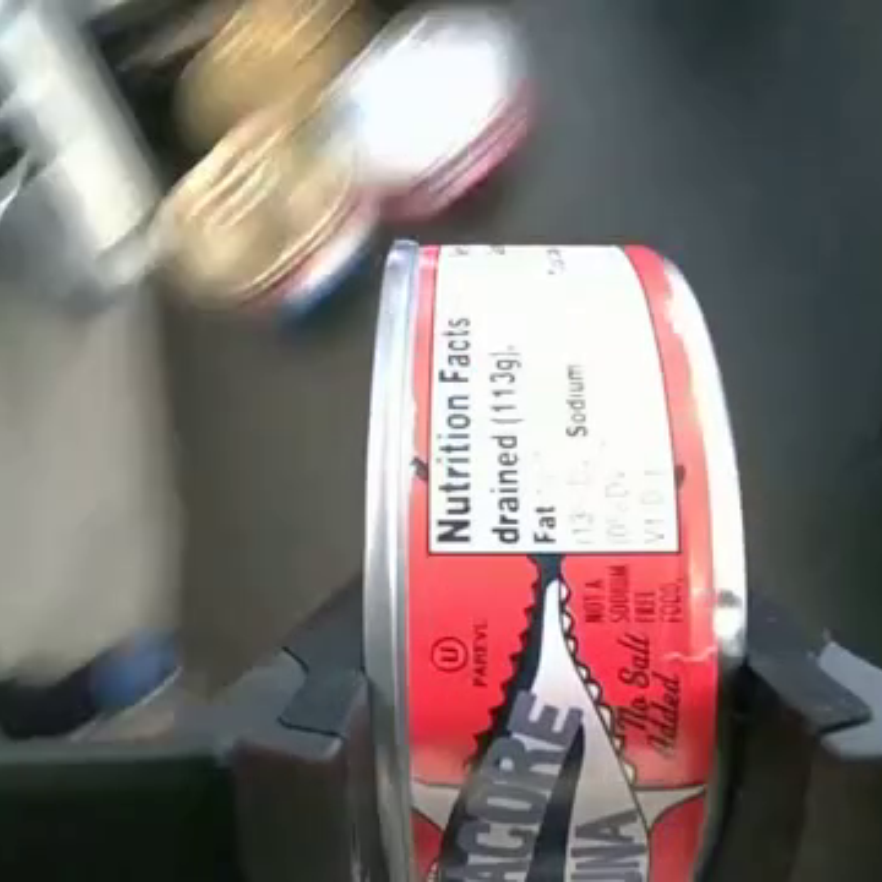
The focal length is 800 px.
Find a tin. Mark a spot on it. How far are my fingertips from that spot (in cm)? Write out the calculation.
Where the fingertips would meet: pixel (542, 579), depth: about 10.9 cm
Tin: pixel (554, 498), depth: about 7.5 cm
Ahead = object depth - fingertip depth = 7.5 - 10.9 = -3.4 cm
Right of the fingertips: about -0.2 cm
Down from the fingertips: about -1.3 cm
Total distance = sqrt(ahead^2 + right^2 + down^2) = sqrt((-3.4)^2 + (-0.2)^2 + (-1.3)^2) = 3.6 cm
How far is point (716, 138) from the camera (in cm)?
38.2
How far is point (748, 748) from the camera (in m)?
0.072
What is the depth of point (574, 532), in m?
0.073
